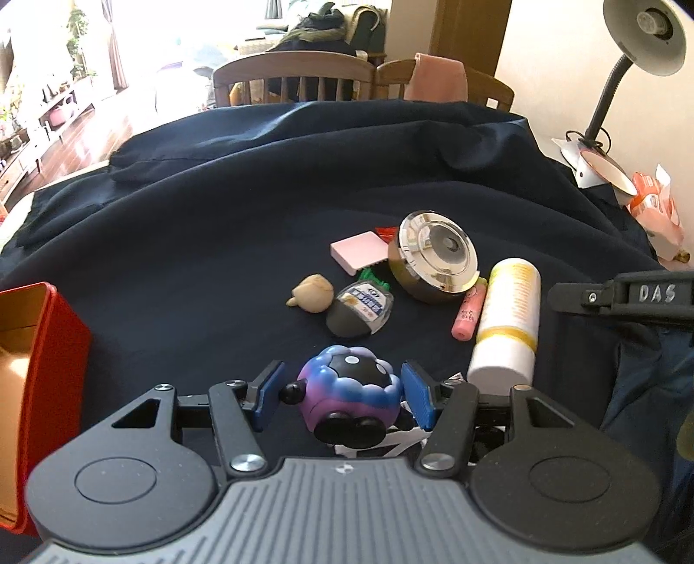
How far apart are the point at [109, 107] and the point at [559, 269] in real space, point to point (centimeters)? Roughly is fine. I'd say 432 centimeters.
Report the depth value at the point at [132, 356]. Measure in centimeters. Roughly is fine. About 20 centimeters.
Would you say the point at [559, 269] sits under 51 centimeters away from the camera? Yes.
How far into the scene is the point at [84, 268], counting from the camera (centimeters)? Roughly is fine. Roughly 23 centimeters.
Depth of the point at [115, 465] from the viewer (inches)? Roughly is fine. Approximately 2 inches.
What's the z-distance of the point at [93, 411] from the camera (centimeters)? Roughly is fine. 17 centimeters, roughly.
